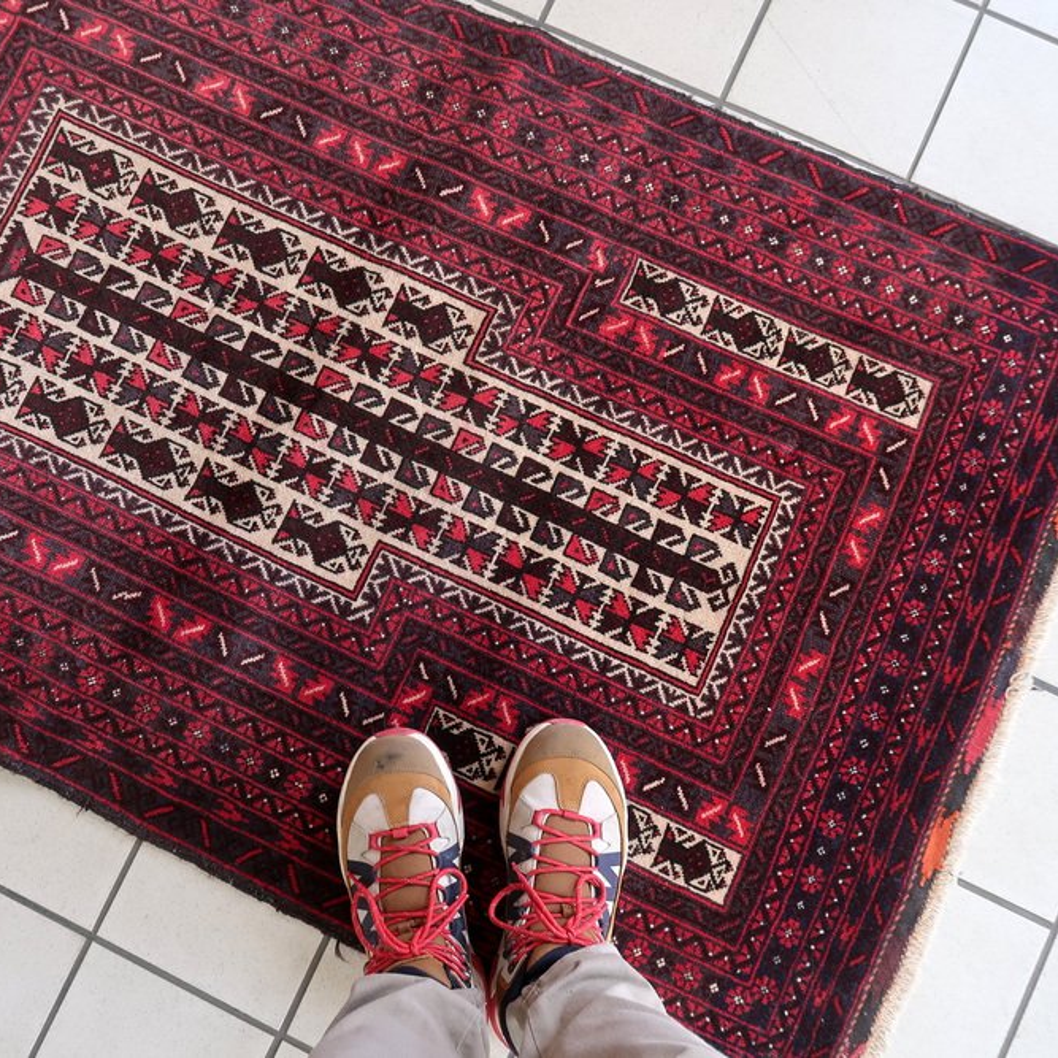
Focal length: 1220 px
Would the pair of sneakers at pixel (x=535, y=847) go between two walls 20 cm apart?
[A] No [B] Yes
[A]
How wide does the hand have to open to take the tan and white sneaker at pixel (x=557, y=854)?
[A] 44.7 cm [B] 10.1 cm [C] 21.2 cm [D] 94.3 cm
[B]
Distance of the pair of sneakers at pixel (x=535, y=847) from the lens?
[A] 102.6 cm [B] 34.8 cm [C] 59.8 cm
[A]
